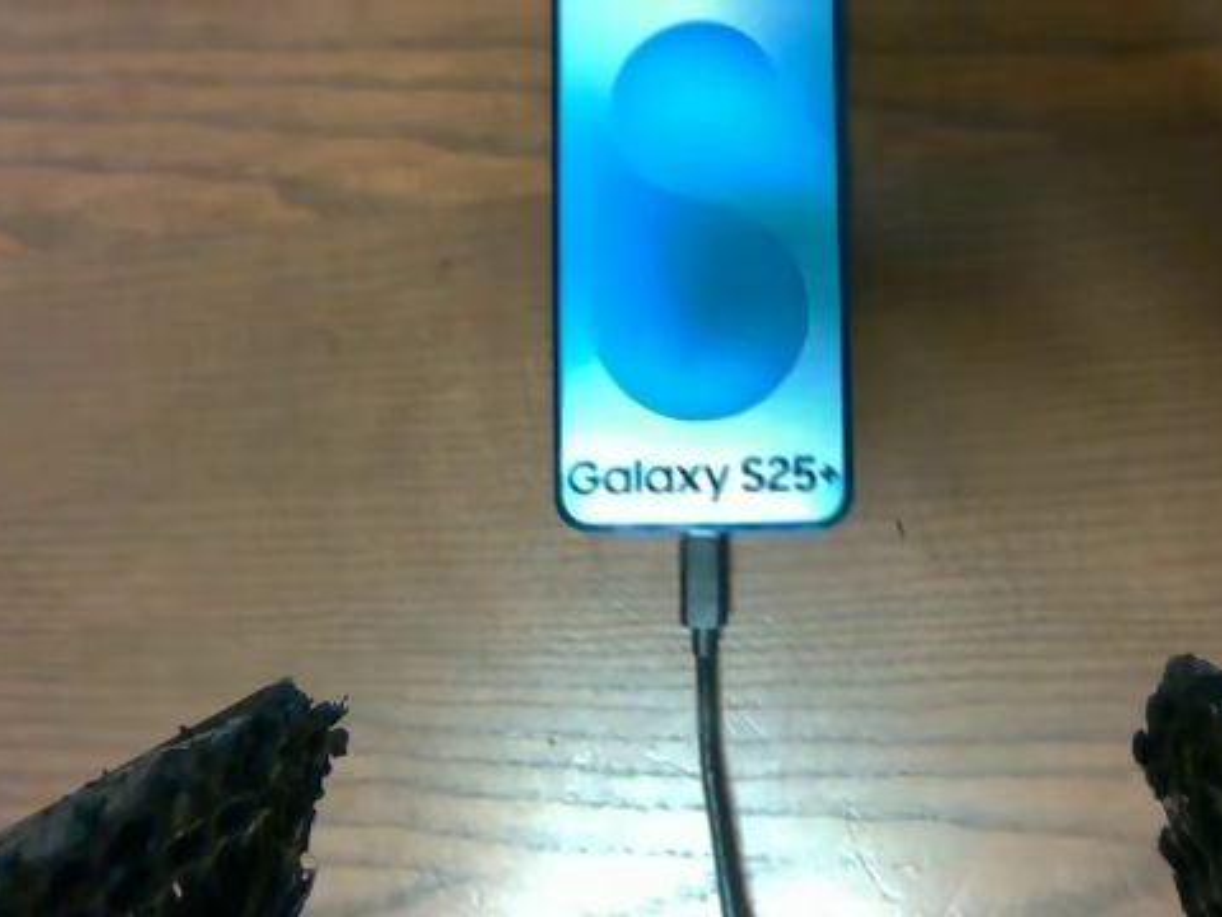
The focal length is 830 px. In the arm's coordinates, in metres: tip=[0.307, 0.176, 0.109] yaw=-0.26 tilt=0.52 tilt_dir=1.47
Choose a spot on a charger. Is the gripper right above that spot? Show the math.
Charger: pixel (706, 584)
Spot straight below the gripper: (756, 629)
Error right in the image ≈ -0.013 m
Error up in the image ≈ 0.011 m
Image right, in the arm's axes = (cos(yaw), sin(yaw)) = (cos(-0.26), sin(-0.26)) = (0.966, -0.257)
Image up, in the arm's axes = (-sin(yaw), cos(yaw)) = (0.257, 0.966)
Move = error right × image right + error up × image up = -0.013 × (0.966, -0.257) + 0.011 × (0.257, 0.966) = (-0.010, 0.014) m
Goal = tip + move = (0.307, 0.176) + (-0.010, 0.014) = (0.297, 0.190) m
Length of the move = √((-0.010)² + 0.014²) = 0.017 m
Lined up (within 0.02 m)? 0.017 < 0.02, so yes
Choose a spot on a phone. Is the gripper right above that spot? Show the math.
Phone: pixel (701, 255)
Spot straight below the gripper: (756, 629)
Error right in the image ≈ -0.014 m
Error up in the image ≈ 0.094 m
Image right, in the arm's axes = (cos(yaw), sin(yaw)) = (cos(-0.26), sin(-0.26)) = (0.966, -0.257)
Image up, in the arm's axes = (-sin(yaw), cos(yaw)) = (0.257, 0.966)
Move = error right × image right + error up × image up = -0.014 × (0.966, -0.257) + 0.094 × (0.257, 0.966) = (0.011, 0.094) m
Goal = tip + move = (0.307, 0.176) + (0.011, 0.094) = (0.318, 0.270) m
Length of the move = √(0.011² + 0.094²) = 0.095 m
Lined up (within 0.02 m)? 0.095 ≥ 0.02, so no
